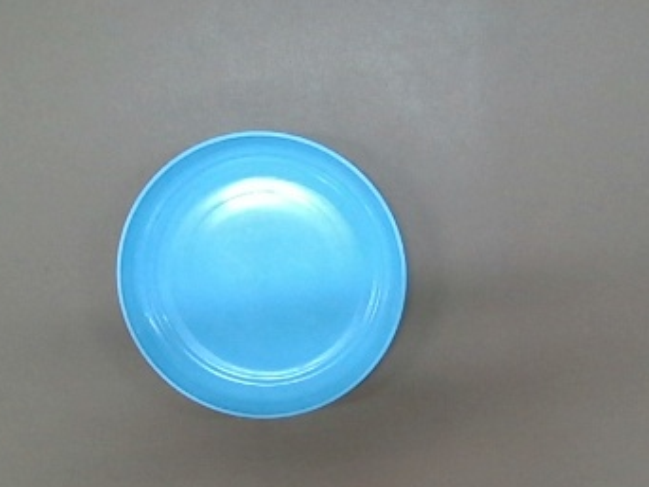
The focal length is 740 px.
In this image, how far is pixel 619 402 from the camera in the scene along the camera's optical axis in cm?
53.3

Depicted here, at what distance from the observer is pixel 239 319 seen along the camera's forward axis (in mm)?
526

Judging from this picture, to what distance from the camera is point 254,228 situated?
52.1 cm

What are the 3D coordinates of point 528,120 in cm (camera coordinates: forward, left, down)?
(51.4, -14.2, -8.5)

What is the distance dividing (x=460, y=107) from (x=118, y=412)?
333 millimetres

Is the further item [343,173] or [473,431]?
[473,431]

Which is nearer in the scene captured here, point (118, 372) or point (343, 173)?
point (343, 173)

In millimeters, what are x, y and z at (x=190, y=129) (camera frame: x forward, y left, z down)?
(522, 94, -79)

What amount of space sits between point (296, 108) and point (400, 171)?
0.085 m

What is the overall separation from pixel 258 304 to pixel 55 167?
17.2 centimetres

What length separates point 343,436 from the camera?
541 mm

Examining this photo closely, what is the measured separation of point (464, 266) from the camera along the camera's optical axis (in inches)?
20.71

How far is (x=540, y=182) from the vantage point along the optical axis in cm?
51.8

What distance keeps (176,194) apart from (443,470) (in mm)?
282

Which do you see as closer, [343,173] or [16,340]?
[343,173]

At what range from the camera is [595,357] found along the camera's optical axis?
53.0 cm

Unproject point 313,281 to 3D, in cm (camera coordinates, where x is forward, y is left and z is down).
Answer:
(52.2, 0.8, 2.8)

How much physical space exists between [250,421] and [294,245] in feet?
0.449

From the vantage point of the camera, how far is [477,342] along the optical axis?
20.92 inches

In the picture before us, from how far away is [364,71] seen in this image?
515mm

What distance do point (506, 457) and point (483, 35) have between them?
1.004 ft
